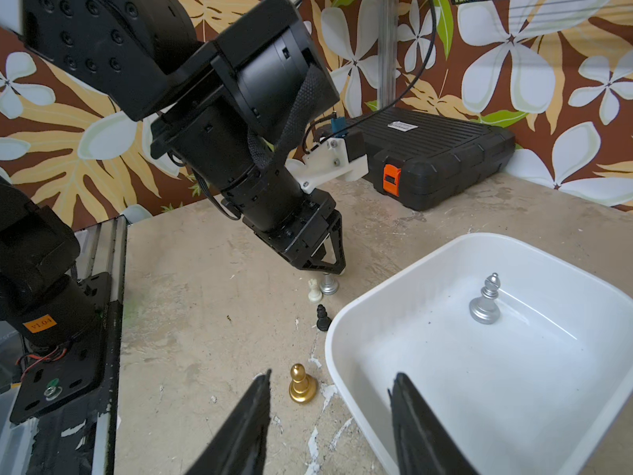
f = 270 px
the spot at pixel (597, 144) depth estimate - 427 mm
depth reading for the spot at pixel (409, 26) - 657 mm
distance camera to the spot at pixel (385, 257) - 387 mm
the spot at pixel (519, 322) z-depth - 275 mm
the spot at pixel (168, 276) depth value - 421 mm
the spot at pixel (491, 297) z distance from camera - 264 mm
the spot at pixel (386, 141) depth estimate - 540 mm
